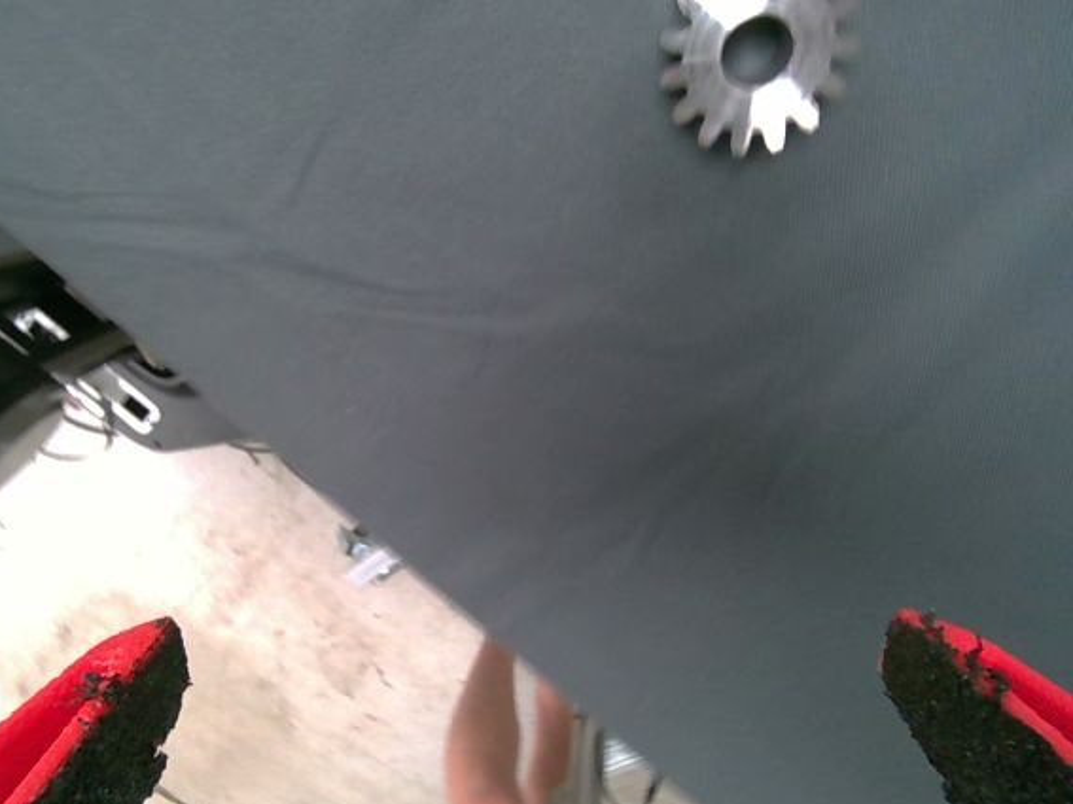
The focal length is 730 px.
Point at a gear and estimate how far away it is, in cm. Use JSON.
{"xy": [729, 104], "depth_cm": 16.4}
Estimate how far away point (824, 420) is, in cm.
22.6
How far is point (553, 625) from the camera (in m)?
0.294
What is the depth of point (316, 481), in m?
0.276
